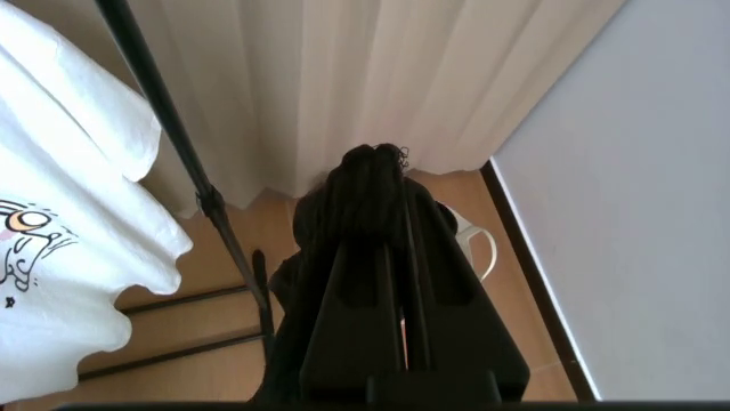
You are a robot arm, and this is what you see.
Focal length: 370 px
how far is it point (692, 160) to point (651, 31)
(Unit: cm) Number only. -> 33.8
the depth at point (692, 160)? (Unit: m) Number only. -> 0.841
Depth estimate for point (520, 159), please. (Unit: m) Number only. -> 1.438
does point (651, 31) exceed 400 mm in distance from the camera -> Yes.
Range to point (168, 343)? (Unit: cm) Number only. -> 115.0
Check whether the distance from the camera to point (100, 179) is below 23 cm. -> No.
